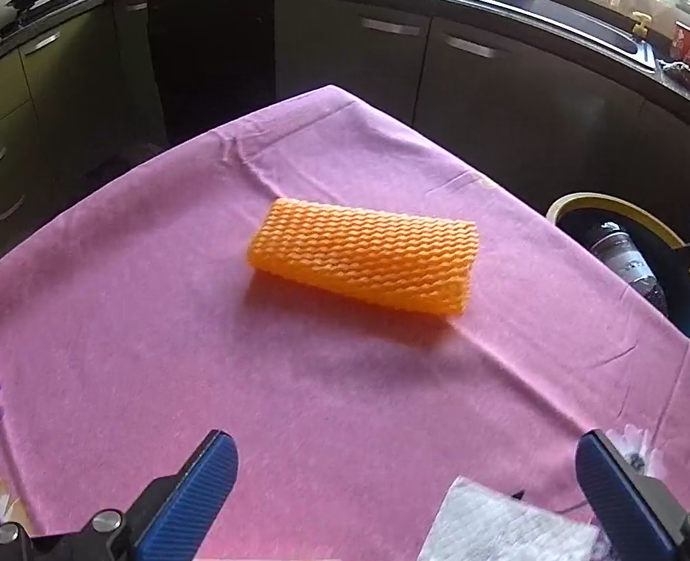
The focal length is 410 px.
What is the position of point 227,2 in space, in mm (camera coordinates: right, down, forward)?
(-328, -718, 858)

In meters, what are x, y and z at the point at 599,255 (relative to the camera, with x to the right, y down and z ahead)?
(0.292, -0.036, 0.413)

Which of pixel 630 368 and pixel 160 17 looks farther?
pixel 160 17

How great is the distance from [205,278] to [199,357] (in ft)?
0.195

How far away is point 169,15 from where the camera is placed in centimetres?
99.5

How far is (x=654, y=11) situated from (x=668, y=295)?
0.905m

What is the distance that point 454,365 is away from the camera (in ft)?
0.737

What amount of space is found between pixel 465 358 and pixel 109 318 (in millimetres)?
229

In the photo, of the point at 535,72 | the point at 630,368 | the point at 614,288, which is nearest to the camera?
the point at 630,368

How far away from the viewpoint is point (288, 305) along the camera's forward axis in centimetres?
25.1

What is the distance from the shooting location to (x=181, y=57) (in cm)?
109.4

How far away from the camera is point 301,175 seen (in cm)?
33.6

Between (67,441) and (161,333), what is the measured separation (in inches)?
3.58

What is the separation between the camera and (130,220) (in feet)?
0.952

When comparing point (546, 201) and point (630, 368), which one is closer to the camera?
point (630, 368)

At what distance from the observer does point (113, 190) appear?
0.958 feet

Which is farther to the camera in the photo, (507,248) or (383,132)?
(383,132)

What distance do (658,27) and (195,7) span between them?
1.256 meters

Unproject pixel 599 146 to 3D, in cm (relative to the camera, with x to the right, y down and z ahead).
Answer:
(43.3, -24.9, 59.7)

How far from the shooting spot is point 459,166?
0.349 m

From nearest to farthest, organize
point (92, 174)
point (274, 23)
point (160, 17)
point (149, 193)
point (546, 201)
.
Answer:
point (149, 193) → point (546, 201) → point (274, 23) → point (160, 17) → point (92, 174)

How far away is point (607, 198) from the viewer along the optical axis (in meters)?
0.426

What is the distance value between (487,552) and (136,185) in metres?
0.343
